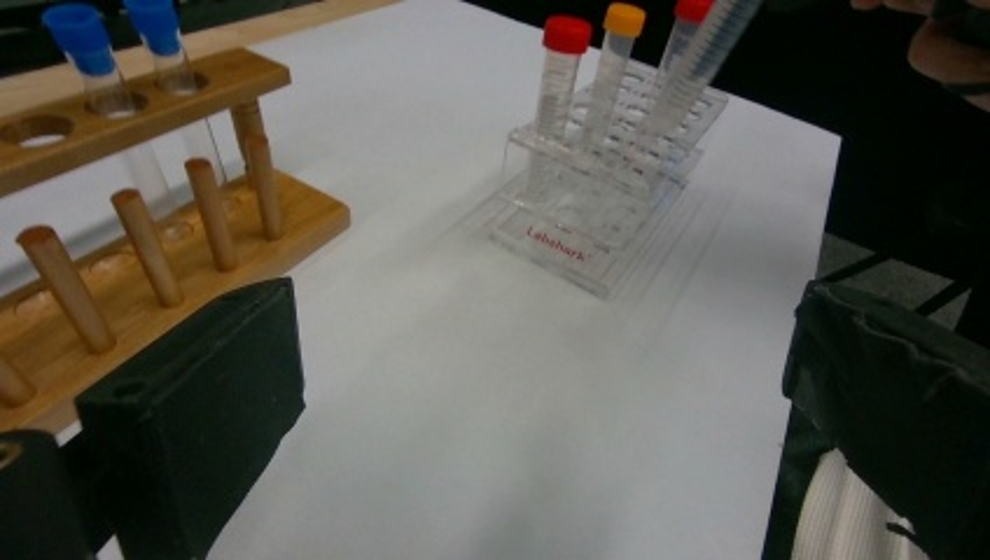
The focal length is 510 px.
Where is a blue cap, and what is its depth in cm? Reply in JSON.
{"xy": [87, 52], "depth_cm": 17.9}
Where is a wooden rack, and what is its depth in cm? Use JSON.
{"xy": [50, 365], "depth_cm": 19.6}
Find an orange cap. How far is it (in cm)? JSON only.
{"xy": [626, 26], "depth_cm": 27.7}
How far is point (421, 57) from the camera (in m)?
0.493
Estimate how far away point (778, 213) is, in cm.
37.8
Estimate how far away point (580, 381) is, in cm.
24.4
